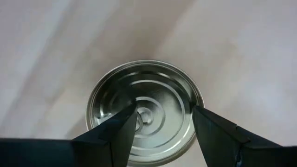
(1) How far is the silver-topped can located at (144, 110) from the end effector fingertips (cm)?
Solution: 1.7 cm.
